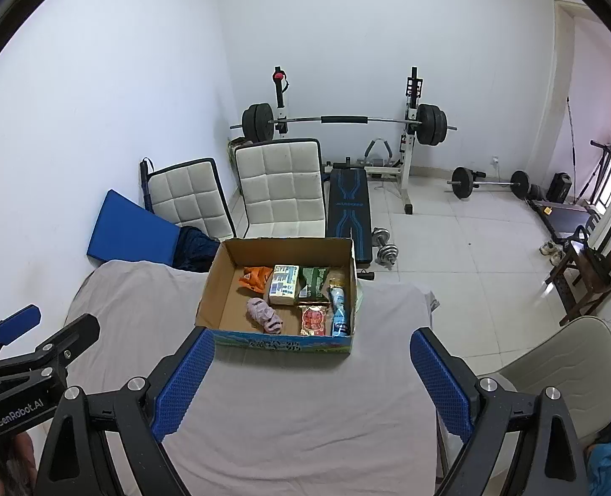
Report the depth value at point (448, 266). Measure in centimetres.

Approx. 151.3 cm

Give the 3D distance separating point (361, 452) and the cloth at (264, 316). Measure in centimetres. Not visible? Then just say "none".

Approx. 35.8 cm

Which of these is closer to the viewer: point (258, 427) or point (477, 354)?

Point (258, 427)

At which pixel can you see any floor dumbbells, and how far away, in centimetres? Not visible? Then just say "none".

(382, 246), 163.1 cm

